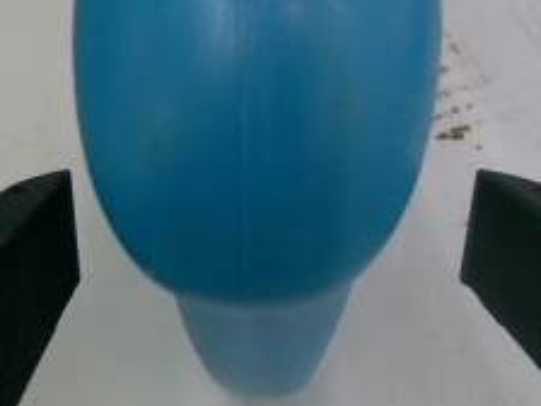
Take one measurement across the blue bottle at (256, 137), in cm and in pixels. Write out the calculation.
Real size ~ 4.6 cm
Edge pixels: (83, 137), (426, 137)
Size in the image = 426 - 83 = 343 px
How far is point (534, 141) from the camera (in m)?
0.232
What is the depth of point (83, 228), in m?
0.232
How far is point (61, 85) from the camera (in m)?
0.271
